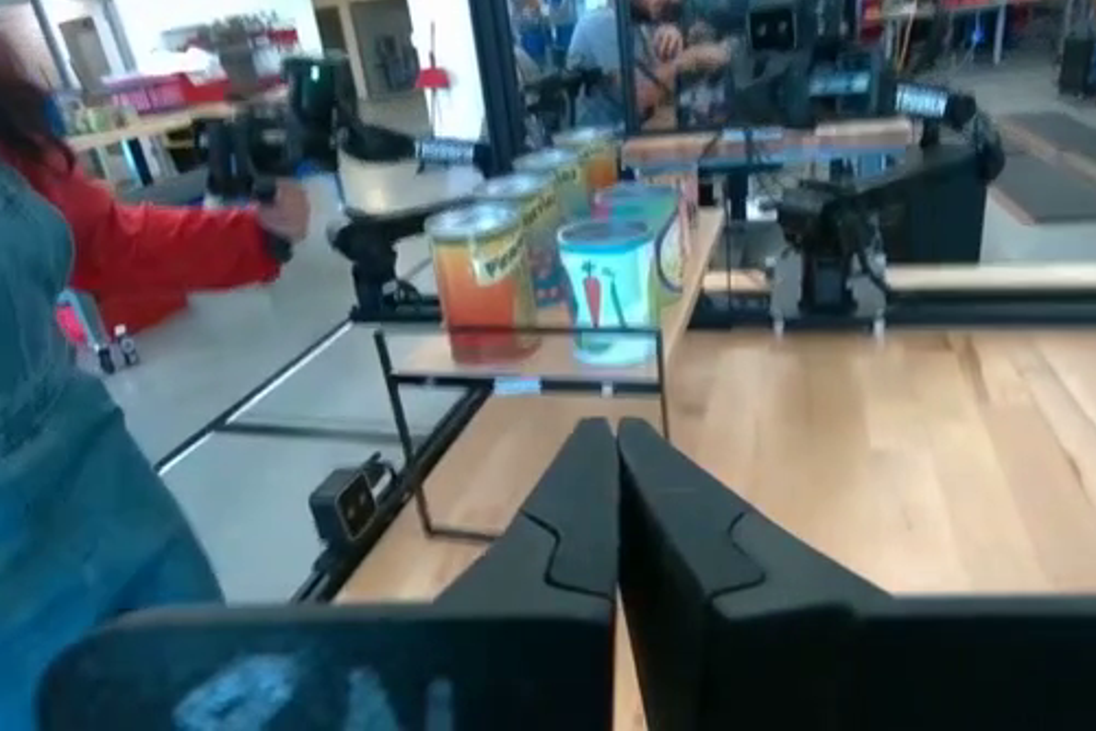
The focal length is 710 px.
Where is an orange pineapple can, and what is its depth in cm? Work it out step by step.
Pixel: (475, 235)
Endpoints: (437, 292), (530, 274)
Size in the image = sqrt((530 - 437)^2 + (292 - 274)^2) = 95 px
Actual size: about 6.4 cm
Depth = focal length * actual size / size in the image = 710 * 6.4 / 95 = 47.8 cm
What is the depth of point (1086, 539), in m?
0.469
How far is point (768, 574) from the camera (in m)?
0.061
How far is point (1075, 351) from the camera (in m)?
0.694
